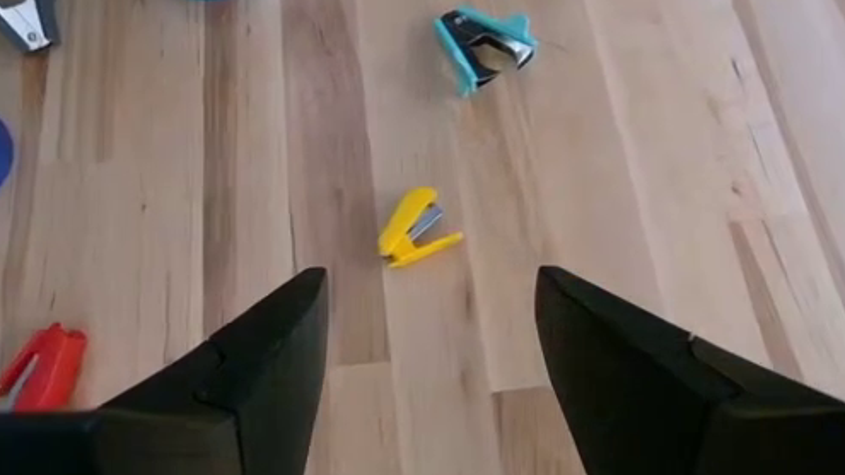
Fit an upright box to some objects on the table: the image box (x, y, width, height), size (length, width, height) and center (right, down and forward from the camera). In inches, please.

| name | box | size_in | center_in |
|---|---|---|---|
| yellow mini stapler | [379, 186, 85, 82] | [1.5, 1.2, 0.7] | [-0.2, -0.1, 10.8] |
| teal staple remover | [434, 7, 104, 90] | [2.0, 1.7, 0.9] | [1.3, -4.2, 11.8] |

